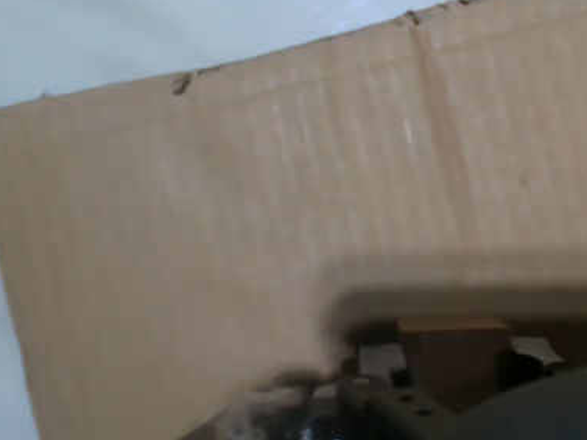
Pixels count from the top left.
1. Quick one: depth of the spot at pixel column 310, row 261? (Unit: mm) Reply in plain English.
Depth: 228 mm.
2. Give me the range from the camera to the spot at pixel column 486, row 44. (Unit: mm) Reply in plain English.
223 mm from the camera.
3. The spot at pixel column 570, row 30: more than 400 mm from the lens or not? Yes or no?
no
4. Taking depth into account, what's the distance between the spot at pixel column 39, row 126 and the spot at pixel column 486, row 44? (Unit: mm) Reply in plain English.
Around 147 mm.
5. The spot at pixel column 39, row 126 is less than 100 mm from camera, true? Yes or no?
no
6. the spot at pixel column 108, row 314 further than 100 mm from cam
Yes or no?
yes
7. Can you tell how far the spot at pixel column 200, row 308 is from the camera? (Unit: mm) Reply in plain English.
About 231 mm.
